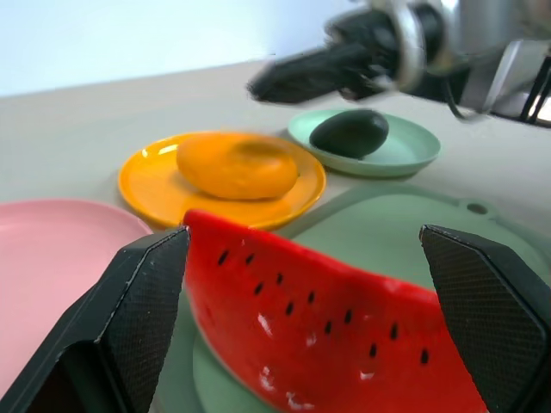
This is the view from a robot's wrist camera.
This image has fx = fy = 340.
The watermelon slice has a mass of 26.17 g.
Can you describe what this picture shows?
A gripper's two dark jaws are on either side of a toy watermelon slice, with colourful plates, an orange-yellow fruit, a dark green avocado-like fruit and part of another robot arm beyond it.
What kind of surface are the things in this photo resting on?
A pale, light-coloured tabletop
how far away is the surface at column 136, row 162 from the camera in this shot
337 millimetres
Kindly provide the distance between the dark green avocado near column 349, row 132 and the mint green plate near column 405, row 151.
92 millimetres
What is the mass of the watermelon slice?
26.17 g
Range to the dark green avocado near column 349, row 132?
389 millimetres
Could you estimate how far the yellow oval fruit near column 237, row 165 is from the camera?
289 millimetres
